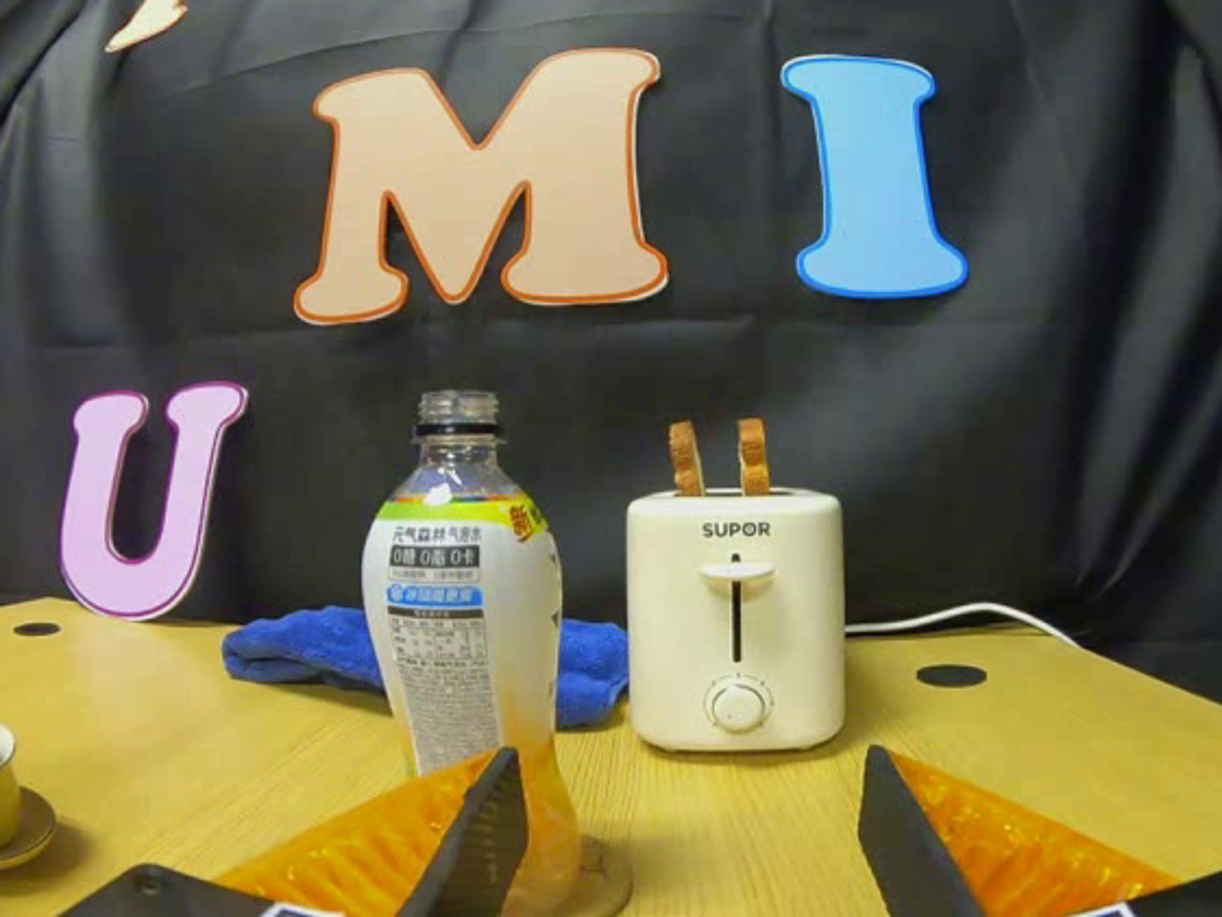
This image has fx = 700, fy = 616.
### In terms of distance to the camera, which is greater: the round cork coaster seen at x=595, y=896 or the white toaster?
The white toaster is further away.

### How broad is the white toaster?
My estimate is 5.0 inches.

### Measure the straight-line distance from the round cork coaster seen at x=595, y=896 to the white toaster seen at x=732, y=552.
8.8 inches or so.

